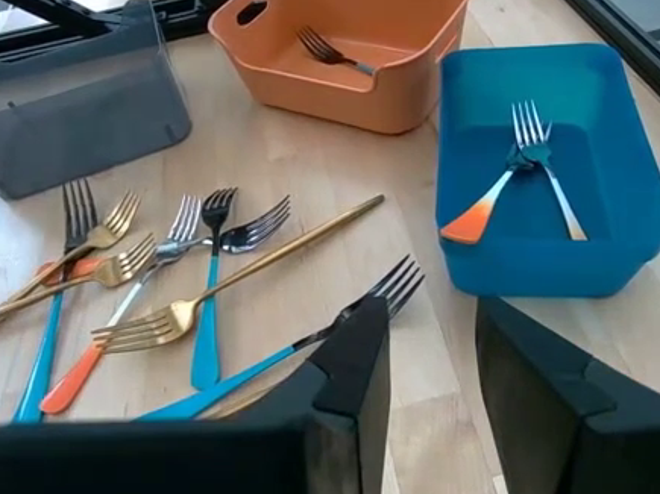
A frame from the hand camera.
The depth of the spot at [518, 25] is 48.9 cm.
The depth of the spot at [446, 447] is 26.0 cm.
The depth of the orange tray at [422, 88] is 37.8 cm.
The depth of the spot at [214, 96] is 50.9 cm.
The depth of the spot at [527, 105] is 38.3 cm.
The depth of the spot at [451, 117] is 38.7 cm.
